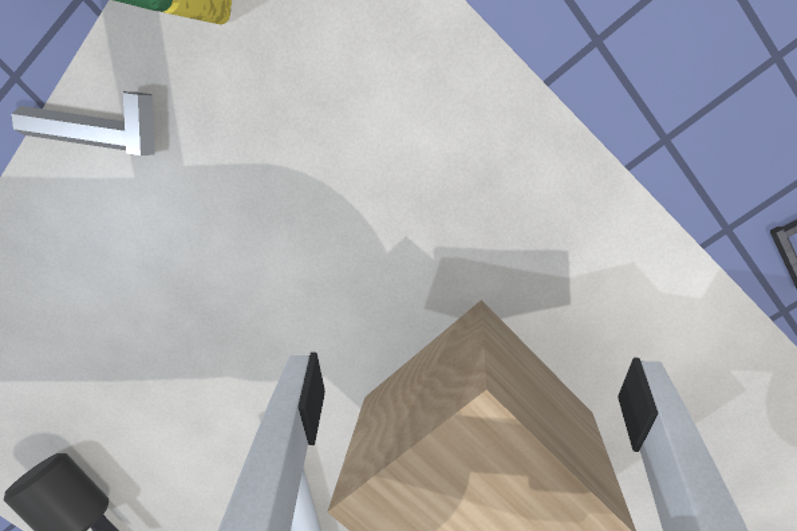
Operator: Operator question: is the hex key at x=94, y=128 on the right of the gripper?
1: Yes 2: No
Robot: 2
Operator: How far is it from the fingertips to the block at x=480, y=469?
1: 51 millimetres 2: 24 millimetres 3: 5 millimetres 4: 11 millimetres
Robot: 2
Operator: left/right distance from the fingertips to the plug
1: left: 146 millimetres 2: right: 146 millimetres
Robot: 1
